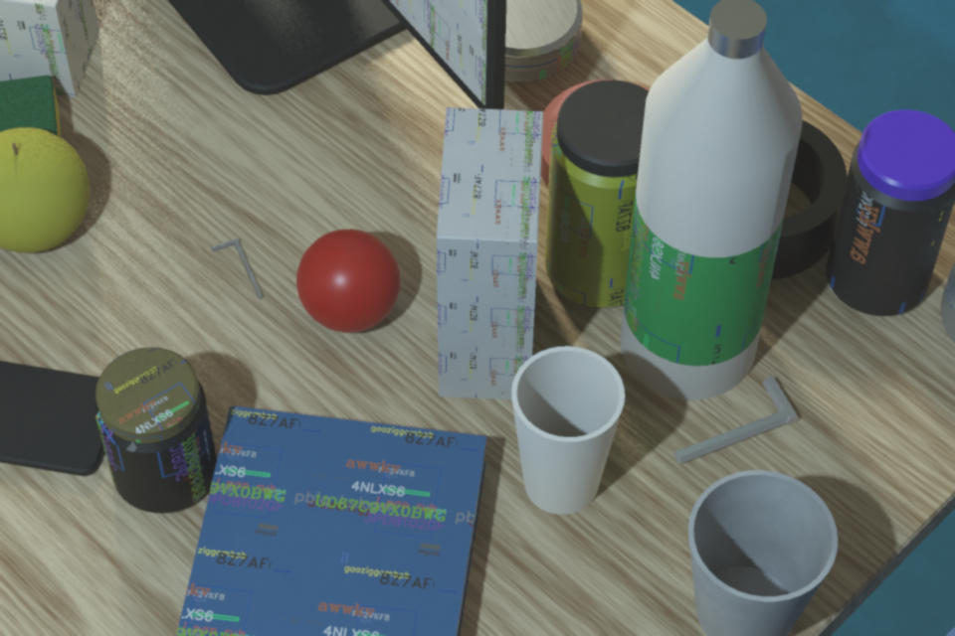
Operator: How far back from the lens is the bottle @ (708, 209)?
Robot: Around 1.23 meters.
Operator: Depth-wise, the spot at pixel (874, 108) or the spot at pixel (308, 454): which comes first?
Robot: That's the spot at pixel (308, 454).
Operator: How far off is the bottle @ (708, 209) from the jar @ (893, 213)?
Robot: It comes to 0.16 meters.
